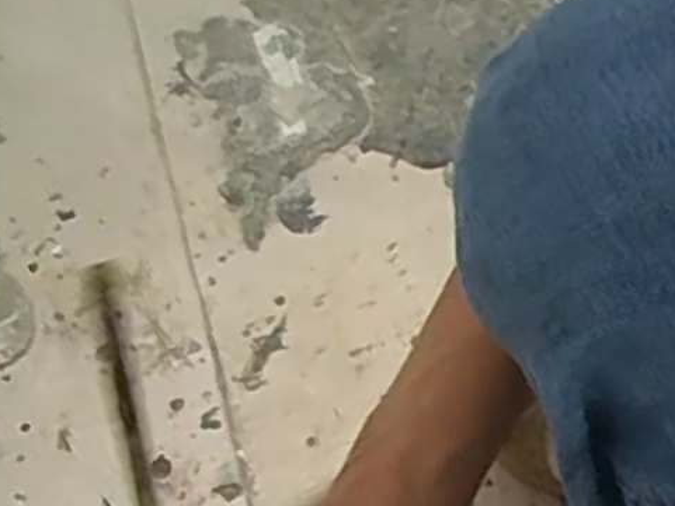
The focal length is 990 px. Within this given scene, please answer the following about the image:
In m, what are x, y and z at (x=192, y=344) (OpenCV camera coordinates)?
(-0.098, 0.062, 0.667)

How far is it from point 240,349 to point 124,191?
0.540 feet

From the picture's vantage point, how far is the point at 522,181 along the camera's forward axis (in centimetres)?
22.0

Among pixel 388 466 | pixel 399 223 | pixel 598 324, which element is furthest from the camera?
pixel 399 223

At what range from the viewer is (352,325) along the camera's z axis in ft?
2.206

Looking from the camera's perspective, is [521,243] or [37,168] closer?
[521,243]

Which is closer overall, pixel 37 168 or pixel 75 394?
pixel 75 394

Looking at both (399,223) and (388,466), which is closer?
(388,466)

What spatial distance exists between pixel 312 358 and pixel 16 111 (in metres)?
0.332

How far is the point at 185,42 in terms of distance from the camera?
2.719 feet

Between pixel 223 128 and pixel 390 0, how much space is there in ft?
0.624

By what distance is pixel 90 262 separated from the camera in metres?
0.706

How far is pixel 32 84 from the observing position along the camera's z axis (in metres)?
0.832

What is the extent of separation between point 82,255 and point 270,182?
0.481 ft

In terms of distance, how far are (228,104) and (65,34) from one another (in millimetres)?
174

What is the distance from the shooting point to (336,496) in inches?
12.55

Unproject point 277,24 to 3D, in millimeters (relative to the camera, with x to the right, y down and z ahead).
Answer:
(-50, -188, 842)

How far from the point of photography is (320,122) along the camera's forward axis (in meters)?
0.776

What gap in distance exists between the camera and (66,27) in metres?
0.858

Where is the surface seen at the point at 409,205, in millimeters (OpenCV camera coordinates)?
(53, -35, 738)

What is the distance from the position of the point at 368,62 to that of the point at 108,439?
1.236ft

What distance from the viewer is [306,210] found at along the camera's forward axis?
2.393 feet

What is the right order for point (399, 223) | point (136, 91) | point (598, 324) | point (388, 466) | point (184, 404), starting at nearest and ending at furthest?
point (598, 324), point (388, 466), point (184, 404), point (399, 223), point (136, 91)
